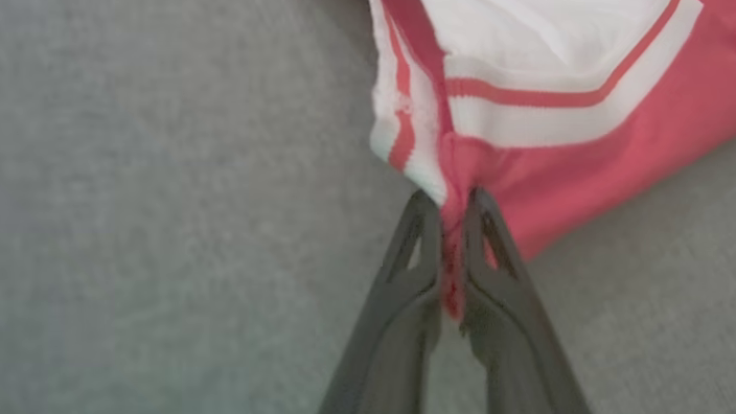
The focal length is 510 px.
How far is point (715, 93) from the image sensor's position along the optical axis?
174 mm

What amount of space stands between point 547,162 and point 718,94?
0.347ft

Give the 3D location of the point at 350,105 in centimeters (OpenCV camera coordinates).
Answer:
(-0.5, -3.0, 14.9)

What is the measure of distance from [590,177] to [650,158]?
3.0 cm

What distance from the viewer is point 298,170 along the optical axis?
136mm

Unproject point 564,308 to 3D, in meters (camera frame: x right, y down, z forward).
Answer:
(0.055, 0.029, 0.139)

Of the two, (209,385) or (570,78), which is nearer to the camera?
(209,385)

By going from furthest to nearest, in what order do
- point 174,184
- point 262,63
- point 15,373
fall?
1. point 262,63
2. point 174,184
3. point 15,373

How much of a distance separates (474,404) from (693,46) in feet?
0.521

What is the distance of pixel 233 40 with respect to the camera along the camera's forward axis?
15.0 cm

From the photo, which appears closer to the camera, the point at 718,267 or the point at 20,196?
the point at 20,196

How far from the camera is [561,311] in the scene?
0.138 metres

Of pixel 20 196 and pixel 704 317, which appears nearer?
pixel 20 196

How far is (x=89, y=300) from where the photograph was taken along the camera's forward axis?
0.371 feet

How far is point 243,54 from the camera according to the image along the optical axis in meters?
0.148

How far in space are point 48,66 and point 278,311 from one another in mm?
83

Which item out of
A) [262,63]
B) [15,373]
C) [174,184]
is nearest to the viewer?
[15,373]

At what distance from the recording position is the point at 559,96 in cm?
13.0

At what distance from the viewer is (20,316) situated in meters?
0.109

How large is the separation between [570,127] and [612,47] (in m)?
0.044

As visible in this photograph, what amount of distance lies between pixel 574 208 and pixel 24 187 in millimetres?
130

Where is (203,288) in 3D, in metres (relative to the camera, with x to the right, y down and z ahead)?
(-0.035, 0.017, 0.119)

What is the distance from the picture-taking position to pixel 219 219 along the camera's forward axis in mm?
126
